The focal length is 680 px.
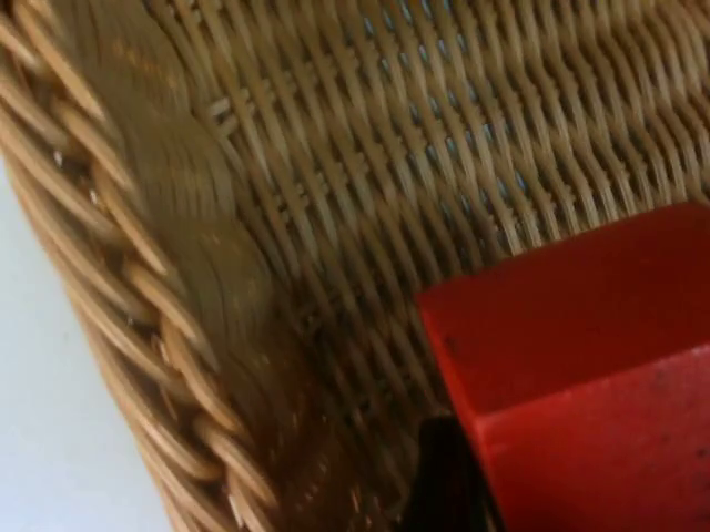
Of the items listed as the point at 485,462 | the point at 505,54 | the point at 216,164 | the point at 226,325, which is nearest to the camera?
the point at 485,462

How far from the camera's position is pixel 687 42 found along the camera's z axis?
0.561ft

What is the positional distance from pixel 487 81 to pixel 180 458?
0.374ft

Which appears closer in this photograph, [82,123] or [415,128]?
[82,123]

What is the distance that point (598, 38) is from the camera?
0.168 m

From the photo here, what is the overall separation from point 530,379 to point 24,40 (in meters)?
0.078

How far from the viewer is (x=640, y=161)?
0.165 meters

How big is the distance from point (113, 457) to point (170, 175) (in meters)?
0.067

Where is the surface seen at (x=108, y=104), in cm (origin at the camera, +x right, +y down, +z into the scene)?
(-3.5, -2.4, 9.6)

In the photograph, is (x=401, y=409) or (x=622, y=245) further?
(x=401, y=409)

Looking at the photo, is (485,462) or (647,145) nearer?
(485,462)

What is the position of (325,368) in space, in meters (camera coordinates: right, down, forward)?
(-0.007, 0.019, 0.147)

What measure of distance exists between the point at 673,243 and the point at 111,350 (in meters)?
0.078

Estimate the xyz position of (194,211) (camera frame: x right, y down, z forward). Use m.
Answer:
(-0.028, -0.012, 0.118)

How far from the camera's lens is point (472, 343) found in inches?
3.77

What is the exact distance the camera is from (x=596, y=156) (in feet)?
0.542

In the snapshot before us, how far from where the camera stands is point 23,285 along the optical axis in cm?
14.5

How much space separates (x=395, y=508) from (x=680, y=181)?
0.103 metres

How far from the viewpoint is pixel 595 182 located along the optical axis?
0.162 m

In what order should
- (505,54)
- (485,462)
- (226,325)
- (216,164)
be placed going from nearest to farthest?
(485,462) → (226,325) → (216,164) → (505,54)

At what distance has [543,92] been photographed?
162 mm

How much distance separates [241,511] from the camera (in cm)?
9.1
